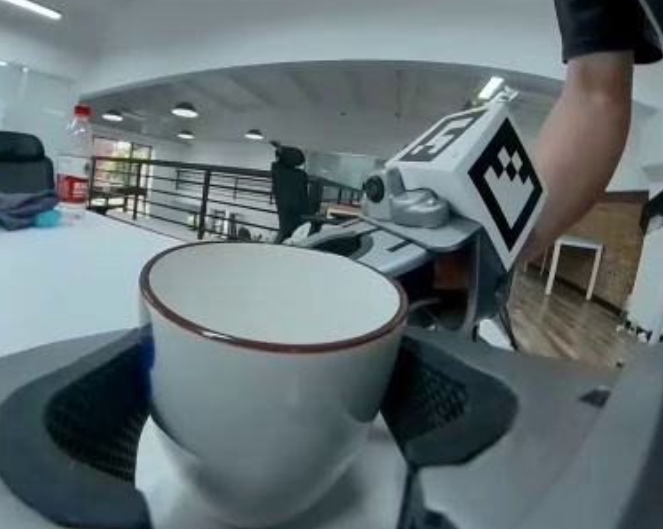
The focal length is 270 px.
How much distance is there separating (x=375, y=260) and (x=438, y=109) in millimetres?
4914

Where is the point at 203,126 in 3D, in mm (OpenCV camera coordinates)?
(-2426, -2626, 4291)

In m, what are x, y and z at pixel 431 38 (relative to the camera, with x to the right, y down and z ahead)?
(1.047, -2.001, 1.933)

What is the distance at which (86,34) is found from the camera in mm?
2288

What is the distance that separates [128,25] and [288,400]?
17.491 feet

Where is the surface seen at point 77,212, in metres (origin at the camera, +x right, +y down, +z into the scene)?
(-0.481, -0.077, 0.365)

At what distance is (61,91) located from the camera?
243.5 centimetres

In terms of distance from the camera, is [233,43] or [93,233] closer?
[93,233]

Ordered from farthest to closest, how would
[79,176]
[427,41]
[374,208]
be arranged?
1. [427,41]
2. [79,176]
3. [374,208]

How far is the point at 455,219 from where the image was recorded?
14.3cm

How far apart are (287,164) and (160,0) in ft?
12.308

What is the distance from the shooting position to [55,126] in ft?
8.565

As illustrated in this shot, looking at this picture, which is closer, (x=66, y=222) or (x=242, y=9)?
(x=66, y=222)

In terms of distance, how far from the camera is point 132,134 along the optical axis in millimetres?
3864

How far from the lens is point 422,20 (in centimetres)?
189.3

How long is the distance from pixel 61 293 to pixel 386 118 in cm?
477.3

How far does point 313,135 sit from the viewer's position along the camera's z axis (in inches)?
171.70

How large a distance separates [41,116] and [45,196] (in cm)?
508.7

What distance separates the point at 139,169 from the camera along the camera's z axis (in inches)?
130.33

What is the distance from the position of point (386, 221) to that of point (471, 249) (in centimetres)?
6.0

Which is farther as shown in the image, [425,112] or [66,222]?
[425,112]

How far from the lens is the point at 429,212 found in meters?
0.146

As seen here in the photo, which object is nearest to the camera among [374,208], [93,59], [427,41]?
[374,208]
